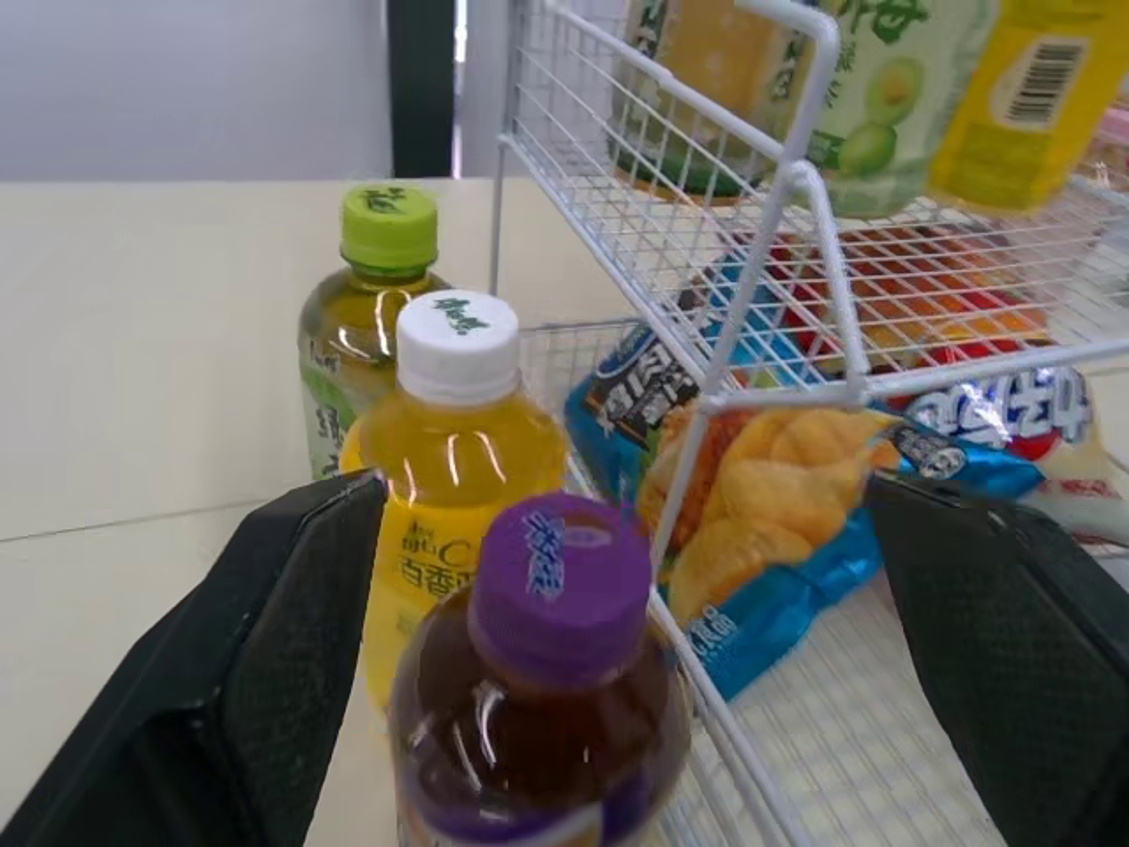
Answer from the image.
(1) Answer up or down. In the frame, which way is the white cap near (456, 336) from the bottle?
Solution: up
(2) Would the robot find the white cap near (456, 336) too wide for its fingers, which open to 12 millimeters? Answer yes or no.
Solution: yes
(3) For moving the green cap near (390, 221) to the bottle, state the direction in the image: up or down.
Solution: down
